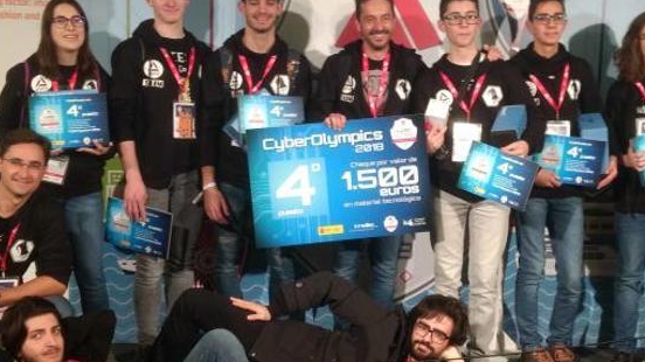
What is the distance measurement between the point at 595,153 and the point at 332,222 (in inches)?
46.7

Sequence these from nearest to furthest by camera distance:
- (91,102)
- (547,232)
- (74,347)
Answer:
(74,347), (91,102), (547,232)

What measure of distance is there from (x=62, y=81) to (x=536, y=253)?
220 centimetres

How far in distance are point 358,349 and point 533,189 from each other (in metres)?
1.36

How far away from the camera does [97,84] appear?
14.8ft

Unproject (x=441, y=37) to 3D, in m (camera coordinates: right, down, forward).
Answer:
(0.60, -0.72, 5.39)

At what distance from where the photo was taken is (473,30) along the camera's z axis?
4496 millimetres

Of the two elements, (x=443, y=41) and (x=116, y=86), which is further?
(x=443, y=41)

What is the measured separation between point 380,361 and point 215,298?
0.67m

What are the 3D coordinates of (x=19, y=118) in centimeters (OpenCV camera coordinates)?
(-127, -26, 449)

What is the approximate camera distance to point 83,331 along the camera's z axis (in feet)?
12.3

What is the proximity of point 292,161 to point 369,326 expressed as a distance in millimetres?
942

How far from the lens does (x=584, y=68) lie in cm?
476

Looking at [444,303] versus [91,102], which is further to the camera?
[91,102]

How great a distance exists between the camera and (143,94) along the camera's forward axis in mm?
4545

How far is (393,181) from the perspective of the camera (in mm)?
4540

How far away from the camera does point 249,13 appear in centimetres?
454

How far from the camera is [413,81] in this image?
4624 mm

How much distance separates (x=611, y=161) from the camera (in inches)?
186

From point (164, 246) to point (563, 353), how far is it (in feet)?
6.06

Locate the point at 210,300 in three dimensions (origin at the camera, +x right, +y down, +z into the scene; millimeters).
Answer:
(-416, 447, 3955)

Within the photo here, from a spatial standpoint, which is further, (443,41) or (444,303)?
(443,41)

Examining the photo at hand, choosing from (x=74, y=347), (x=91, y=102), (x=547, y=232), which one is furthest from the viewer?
(x=547, y=232)
